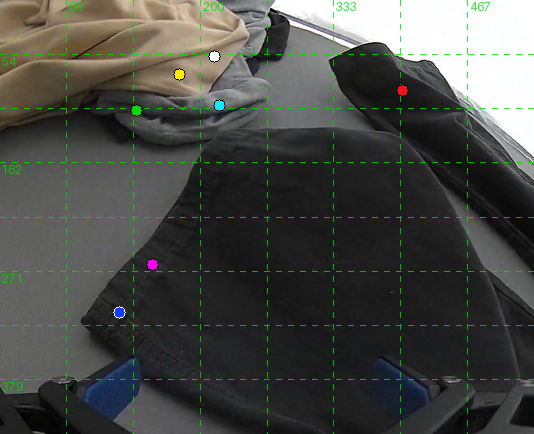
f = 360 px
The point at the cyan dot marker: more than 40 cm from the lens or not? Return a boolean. false
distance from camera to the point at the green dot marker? about 30 cm
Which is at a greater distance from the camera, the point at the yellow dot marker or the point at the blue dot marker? the point at the yellow dot marker
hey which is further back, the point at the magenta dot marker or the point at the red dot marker the point at the red dot marker
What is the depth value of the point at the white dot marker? about 32 cm
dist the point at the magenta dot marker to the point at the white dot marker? about 22 cm
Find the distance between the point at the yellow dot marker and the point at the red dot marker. about 24 cm
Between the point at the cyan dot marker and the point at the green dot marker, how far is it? about 8 cm
